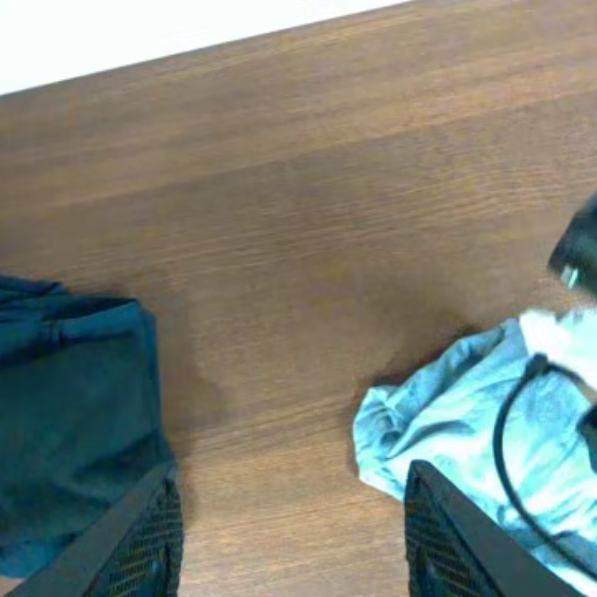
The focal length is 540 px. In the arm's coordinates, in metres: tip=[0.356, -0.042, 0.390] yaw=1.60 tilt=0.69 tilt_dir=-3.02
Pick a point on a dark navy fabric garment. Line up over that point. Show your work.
Dark navy fabric garment: at (9, 440)
Spot straight below the gripper: (327, 438)
Offset right in the image ≈ -0.253 m
Offset up in the image ≈ -0.005 m
Image right, in the arm's axes = (cos(yaw), sin(yaw)) = (cos(1.60), sin(1.60)) = (-0.029, 1.000)
Image up, in the arm's axes = (-sin(yaw), cos(yaw)) = (-1.000, -0.029)
Move = offset right × image right + offset up × image up = -0.253 × (-0.029, 1.000) + (-0.005) × (-1.000, -0.029) = (0.012, -0.253) m
New position = tip + move = (0.356, -0.042) + (0.012, -0.253) = (0.368, -0.295) m
Length of the move = √(0.012² + (-0.253)²) = 0.253 m
Already lined up (within 0.02 m)? 0.253 ≥ 0.02, so no
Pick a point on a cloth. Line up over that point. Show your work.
Cloth: at (422, 420)
Spot straight below the gripper: (327, 438)
Offset right in the image ≈ 0.079 m
Offset up in the image ≈ 0.016 m
Image right, in the arm's axes = (cos(yaw), sin(yaw)) = (cos(1.60), sin(1.60)) = (-0.029, 1.000)
Image up, in the arm's axes = (-sin(yaw), cos(yaw)) = (-1.000, -0.029)
Move = offset right × image right + offset up × image up = 0.079 × (-0.029, 1.000) + 0.016 × (-1.000, -0.029) = (-0.018, 0.079) m
New position = tip + move = (0.356, -0.042) + (-0.018, 0.079) = (0.338, 0.037) m
Length of the move = √((-0.018)² + 0.079²) = 0.081 m
Already lined up (within 0.02 m)? 0.081 ≥ 0.02, so no
